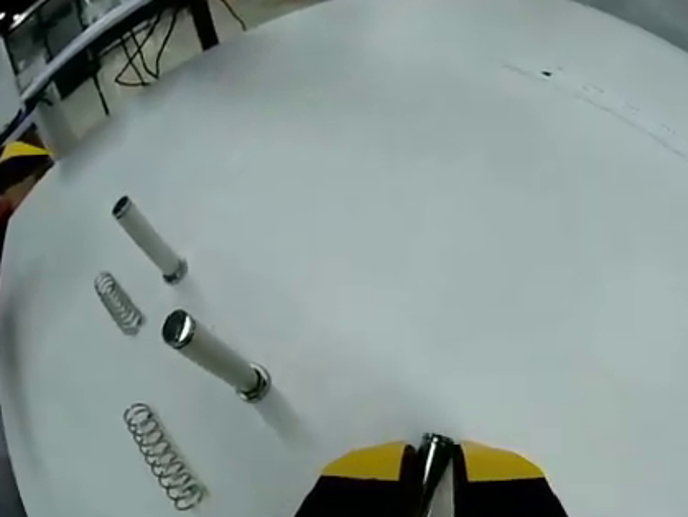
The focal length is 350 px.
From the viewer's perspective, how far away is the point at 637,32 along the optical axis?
17.92 inches

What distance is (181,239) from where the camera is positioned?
8.18 inches

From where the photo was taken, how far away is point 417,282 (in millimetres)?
158

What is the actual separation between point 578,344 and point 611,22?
2.718 feet

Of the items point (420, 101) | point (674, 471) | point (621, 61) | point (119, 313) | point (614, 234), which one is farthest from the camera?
point (621, 61)

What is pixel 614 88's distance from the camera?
263mm

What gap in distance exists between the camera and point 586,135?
210mm

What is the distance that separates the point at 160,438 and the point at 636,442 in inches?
8.34

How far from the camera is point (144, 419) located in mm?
141

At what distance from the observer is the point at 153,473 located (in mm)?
125

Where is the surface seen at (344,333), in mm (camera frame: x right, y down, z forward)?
(0, 32, 150)

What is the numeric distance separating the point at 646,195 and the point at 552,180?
0.07 meters

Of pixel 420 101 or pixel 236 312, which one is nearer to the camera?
pixel 236 312

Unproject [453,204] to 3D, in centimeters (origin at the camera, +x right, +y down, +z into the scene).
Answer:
(5.9, -3.0, 18.3)

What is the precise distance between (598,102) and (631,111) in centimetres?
4.0

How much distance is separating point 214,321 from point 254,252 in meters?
0.04

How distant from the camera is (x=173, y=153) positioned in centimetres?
28.1

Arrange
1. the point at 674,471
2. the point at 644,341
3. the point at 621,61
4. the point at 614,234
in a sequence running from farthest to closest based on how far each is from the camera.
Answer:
the point at 621,61 > the point at 614,234 > the point at 644,341 > the point at 674,471

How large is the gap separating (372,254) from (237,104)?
238mm

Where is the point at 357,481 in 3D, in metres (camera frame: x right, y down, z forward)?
(0.001, 0.057, 0.077)

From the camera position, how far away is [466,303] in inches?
5.77

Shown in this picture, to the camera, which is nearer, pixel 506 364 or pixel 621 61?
pixel 506 364

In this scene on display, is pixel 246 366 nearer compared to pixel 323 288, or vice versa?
pixel 246 366
